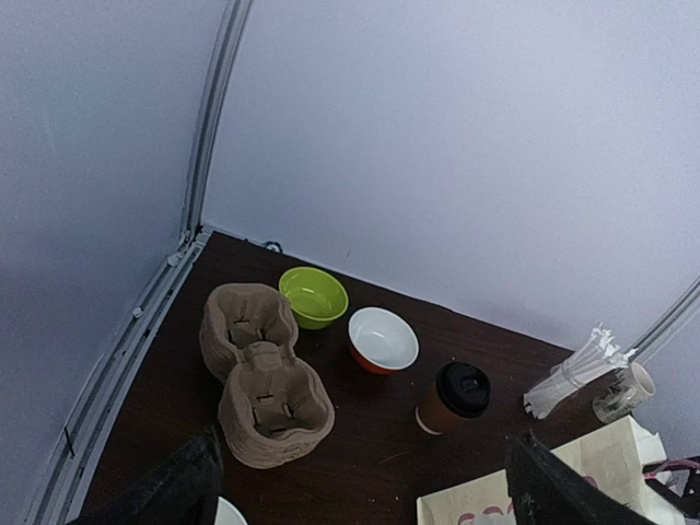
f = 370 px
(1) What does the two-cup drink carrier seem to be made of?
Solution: It seems to be made of molded paper pulp, like an egg carton.
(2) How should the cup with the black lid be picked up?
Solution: Grip it gently around its side and keep it upright, so that the cup isn't crushed and nothing spills.
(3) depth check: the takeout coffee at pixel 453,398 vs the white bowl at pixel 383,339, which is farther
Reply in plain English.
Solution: The white bowl lies farther out.
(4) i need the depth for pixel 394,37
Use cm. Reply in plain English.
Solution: 47.0 centimetres or so.
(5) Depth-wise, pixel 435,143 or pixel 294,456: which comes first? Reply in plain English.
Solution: Closer: pixel 294,456
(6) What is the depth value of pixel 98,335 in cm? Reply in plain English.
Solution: 41.2 centimetres.
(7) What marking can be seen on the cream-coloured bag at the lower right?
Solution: Partly visible reddish-pink shapes
